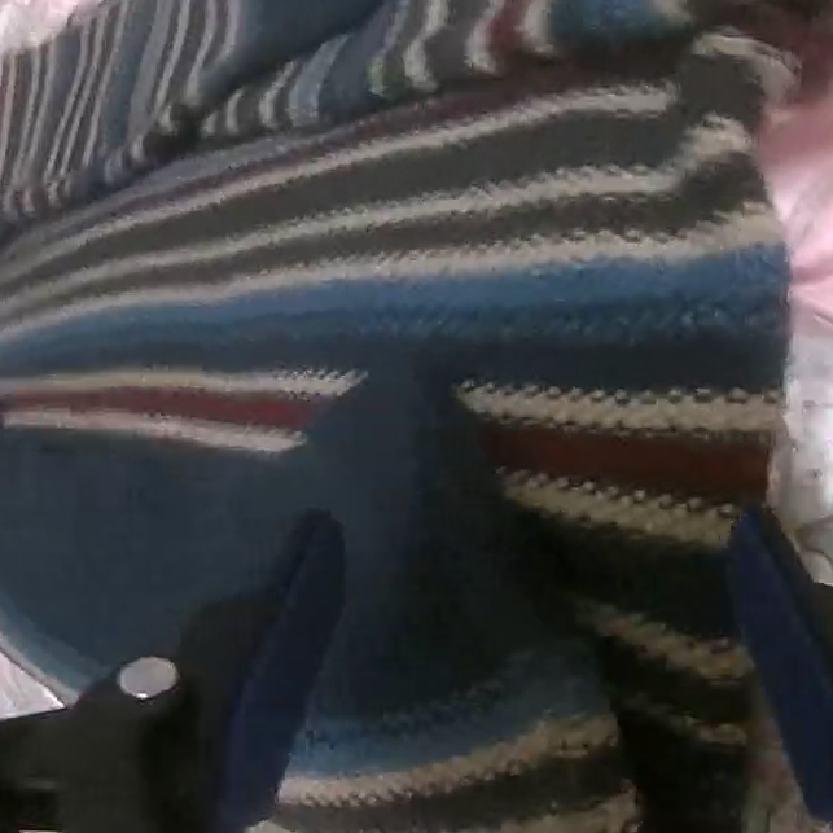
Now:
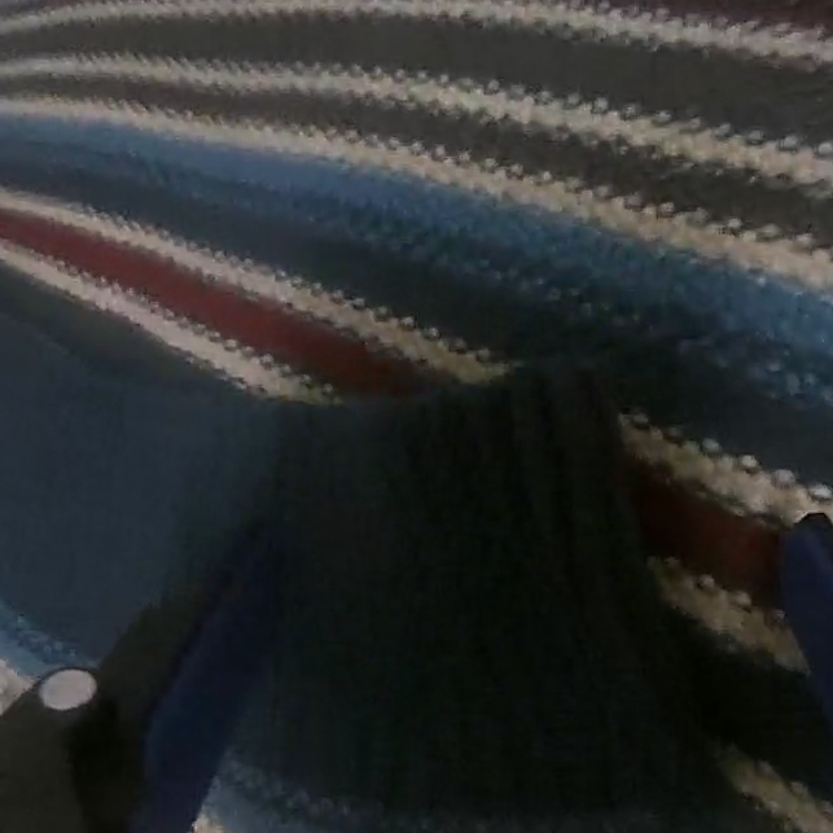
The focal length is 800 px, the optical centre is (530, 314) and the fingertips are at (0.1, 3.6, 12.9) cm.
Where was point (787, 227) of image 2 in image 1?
[545, 231]
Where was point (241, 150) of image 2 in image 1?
[235, 298]
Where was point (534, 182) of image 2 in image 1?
[408, 258]
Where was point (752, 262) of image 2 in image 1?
[529, 261]
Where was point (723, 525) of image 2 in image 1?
[545, 437]
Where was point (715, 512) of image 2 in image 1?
[539, 430]
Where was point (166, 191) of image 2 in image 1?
[192, 341]
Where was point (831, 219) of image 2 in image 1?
[570, 216]
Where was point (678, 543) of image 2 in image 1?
[521, 459]
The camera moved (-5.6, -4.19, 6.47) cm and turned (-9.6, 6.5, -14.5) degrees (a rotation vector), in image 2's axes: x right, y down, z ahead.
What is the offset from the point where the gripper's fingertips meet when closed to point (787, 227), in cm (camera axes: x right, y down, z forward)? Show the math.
In image 1: (545, 231)
Lens distortion: small
Corrected for the turn = (545, 231) rotated by (9.6, -6.5, 14.5) degrees = (492, 88)
Disparity in x = 492 − 787 = -295 px
Pixels from centre = 492 − 530 = -38 px
Depth = (focal length × move right − pixels from centre × move ahead) ÷ disparity = (800 × (-5.6) − (-38) × 6.47) ÷ (-295) = (-4480 − (-245.86)) ÷ (-295) = -4234.14 ÷ (-295) = 14.4 cm
Right of the camera ≈ 4.8 cm
Down from the camera ≈ -1.6 cm
Offset = (right, down, depth) − fingertips = (4.8, -1.6, 14.4) − (0.1, 3.6, 12.9) = (4.7, -5.2, 1.5) cm
If I closed now, would that point be between the fingertips? no
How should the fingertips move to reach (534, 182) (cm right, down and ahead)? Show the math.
In image 1: (408, 258)
Lens distortion: small
Corrected for the turn = (408, 258) rotated by (9.6, -6.5, 14.5) degrees = (345, 76)
Disparity in x = 345 − 534 = -189 px
Pixels from centre = 345 − 530 = -185 px
Depth = (focal length × move right − pixels from centre × move ahead) ÷ disparity = (800 × (-5.6) − (-185) × 6.47) ÷ (-189) = (-4480 − (-1196.95)) ÷ (-189) = -3283.05 ÷ (-189) = 17.4 cm
Right of the camera = (x − centre x) × depth ÷ focal length = (534 − 530) × 17.4 ÷ 800 = 0.1 cm
Down from the camera = (y − centre y) × depth ÷ focal length = (182 − 314) × 17.4 ÷ 800 = -2.9 cm
Offset = (right, down, depth) − fingertips = (0.1, -2.9, 17.4) − (0.1, 3.6, 12.9) = (0.0, -6.5, 4.5) cm
If I closed now, would that point be between the fingertips? no
